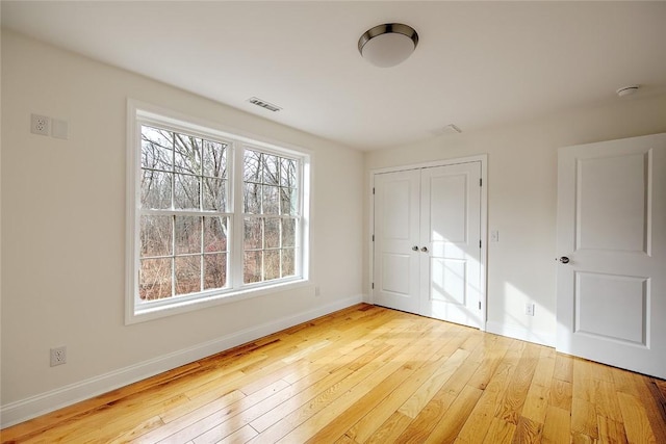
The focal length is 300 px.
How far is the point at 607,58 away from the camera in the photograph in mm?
2031

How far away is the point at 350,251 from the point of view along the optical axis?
176 inches

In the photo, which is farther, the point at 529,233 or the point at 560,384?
the point at 529,233

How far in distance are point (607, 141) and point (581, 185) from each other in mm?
418

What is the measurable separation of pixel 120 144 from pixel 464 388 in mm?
3221

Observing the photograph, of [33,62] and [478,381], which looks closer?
[33,62]

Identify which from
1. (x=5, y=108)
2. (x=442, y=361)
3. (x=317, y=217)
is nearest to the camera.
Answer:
(x=5, y=108)

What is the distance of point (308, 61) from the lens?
211cm

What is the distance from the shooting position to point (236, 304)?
300 cm

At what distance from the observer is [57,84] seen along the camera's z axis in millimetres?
1970

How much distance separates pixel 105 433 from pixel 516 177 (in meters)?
4.12

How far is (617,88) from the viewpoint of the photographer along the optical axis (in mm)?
2463

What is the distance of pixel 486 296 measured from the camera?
3496 mm

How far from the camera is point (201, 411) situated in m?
1.95

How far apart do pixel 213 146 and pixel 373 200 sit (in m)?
2.46

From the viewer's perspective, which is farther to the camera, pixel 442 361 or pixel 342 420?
pixel 442 361

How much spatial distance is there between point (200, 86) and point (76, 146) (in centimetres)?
101

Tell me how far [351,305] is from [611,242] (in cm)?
305

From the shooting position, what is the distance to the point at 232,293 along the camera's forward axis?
2988 millimetres

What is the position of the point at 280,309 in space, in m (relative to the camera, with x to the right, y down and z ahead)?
(-0.61, 1.02, 3.43)

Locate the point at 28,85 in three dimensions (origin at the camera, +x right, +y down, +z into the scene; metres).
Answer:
(-1.92, -0.86, 1.86)

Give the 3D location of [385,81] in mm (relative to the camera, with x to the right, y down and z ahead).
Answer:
(427, -1141, 2402)

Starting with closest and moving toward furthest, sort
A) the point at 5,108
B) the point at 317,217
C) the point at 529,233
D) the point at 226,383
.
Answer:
the point at 5,108, the point at 226,383, the point at 529,233, the point at 317,217
